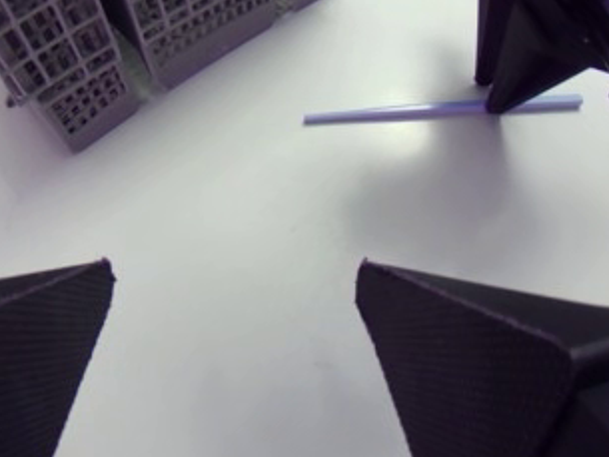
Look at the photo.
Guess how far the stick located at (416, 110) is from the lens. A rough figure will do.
about 9in
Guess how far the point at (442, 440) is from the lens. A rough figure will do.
about 3in
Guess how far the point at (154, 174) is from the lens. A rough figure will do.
about 9in
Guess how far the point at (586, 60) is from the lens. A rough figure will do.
about 6in
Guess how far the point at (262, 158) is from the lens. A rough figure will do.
about 9in
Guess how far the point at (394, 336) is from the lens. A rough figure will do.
about 4in
